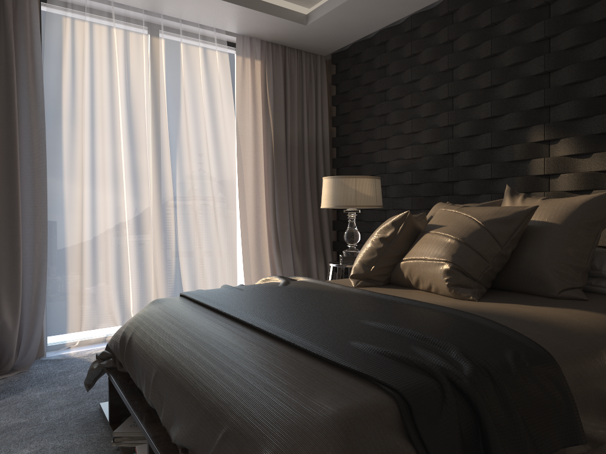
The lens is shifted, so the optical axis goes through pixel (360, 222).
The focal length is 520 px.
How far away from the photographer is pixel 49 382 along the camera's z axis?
9.91 ft

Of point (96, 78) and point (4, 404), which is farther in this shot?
point (96, 78)

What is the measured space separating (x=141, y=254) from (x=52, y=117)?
1.12 metres

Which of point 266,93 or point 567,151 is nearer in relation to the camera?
point 567,151

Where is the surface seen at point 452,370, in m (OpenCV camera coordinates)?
(0.23, 0.37, 1.30)

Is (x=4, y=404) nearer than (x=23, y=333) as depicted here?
Yes

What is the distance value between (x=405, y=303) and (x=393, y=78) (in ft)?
8.89

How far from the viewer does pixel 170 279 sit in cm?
407

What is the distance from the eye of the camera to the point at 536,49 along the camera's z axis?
309 centimetres

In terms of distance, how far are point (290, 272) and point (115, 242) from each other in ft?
4.92

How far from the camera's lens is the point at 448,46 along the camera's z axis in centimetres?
372

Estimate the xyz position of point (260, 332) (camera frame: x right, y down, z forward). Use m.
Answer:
(-0.33, 0.36, 1.71)

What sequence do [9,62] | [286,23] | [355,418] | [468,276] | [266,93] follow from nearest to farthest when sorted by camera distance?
[355,418]
[468,276]
[9,62]
[286,23]
[266,93]

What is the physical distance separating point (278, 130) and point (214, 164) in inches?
26.9

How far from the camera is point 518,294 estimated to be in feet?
7.50

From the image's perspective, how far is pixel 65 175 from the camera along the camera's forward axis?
357 centimetres

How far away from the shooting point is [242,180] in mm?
4485

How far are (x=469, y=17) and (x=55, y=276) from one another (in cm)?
331

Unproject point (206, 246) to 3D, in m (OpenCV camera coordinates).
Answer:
(-1.28, 0.21, 4.31)

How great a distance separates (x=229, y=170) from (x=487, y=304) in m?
2.98

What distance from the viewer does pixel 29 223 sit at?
3.34 m

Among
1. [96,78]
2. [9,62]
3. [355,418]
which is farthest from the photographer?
[96,78]

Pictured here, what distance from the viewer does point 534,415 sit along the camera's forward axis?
1.36 metres
